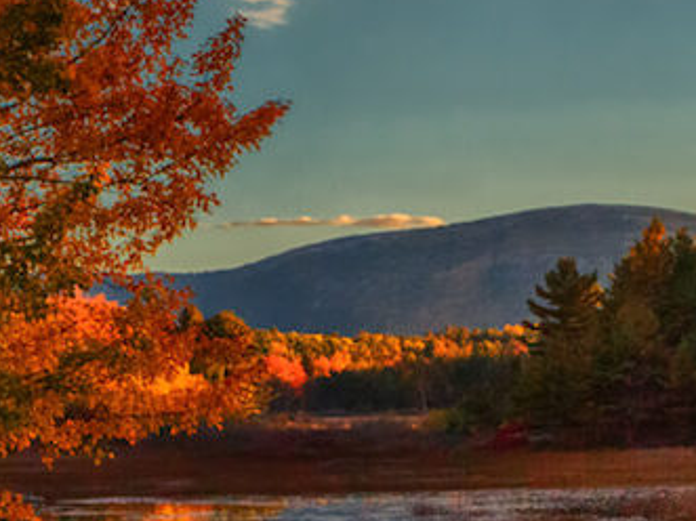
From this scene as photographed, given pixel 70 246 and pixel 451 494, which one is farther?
pixel 451 494

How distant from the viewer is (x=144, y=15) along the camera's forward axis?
1806 centimetres

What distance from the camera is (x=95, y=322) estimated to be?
18.0 m

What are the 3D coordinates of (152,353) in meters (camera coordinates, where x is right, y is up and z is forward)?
(-2.21, -1.05, 17.72)

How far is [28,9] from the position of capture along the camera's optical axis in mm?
15927

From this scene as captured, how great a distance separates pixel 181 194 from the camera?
17.6m

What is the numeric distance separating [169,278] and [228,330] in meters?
1.01

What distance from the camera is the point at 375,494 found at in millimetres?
78317

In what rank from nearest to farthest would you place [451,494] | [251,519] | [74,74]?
[74,74] → [251,519] → [451,494]

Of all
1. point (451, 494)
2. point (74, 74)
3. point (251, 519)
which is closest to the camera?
point (74, 74)

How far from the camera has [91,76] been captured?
1716cm

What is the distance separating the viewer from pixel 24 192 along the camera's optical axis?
17.4 m

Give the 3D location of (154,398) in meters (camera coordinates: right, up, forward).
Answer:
(-2.18, -1.55, 17.75)

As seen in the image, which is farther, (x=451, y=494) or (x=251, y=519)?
(x=451, y=494)

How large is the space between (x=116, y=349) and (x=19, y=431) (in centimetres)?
140

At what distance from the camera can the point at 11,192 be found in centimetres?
1730

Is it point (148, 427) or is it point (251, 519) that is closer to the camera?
point (148, 427)

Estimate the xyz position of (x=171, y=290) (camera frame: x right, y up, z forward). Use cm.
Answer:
(-205, -35, 1812)

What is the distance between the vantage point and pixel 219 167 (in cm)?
1777

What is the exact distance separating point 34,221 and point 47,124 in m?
1.37

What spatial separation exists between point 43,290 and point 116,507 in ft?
187

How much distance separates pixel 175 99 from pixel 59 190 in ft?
5.60

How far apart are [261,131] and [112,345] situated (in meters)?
2.94
